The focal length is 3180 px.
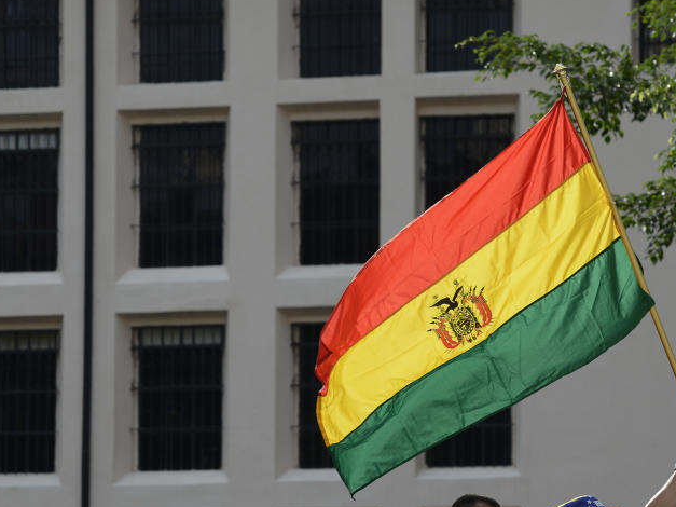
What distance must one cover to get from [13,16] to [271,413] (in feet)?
20.0

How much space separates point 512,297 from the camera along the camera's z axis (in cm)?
1576

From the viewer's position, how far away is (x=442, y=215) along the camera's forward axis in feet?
53.2

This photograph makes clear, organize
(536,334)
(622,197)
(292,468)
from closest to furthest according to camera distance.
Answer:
(536,334), (622,197), (292,468)

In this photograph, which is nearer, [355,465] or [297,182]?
[355,465]

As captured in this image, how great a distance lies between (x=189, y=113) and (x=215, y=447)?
395cm

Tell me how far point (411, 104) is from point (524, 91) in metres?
1.35

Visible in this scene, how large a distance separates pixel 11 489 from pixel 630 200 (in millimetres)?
13887

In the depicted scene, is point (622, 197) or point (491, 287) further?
point (622, 197)

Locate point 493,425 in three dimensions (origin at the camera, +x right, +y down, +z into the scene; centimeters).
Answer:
(177, 196, 3620)

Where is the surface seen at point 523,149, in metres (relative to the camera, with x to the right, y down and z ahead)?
(0.95, -0.53, 16.27)

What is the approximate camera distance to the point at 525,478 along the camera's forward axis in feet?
115

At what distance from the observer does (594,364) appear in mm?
34721

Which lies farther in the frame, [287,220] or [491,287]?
[287,220]

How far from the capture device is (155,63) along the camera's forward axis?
3816cm

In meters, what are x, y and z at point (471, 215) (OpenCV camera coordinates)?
(0.68, -0.19, 16.14)

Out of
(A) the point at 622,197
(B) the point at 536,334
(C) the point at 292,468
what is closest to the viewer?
(B) the point at 536,334

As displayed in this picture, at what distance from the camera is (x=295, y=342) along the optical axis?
37146 millimetres

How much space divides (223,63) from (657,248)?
39.7ft

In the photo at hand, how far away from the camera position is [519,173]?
53.2 ft

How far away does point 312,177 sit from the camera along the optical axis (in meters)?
37.3

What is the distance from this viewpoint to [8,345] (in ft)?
125

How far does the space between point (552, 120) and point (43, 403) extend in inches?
870
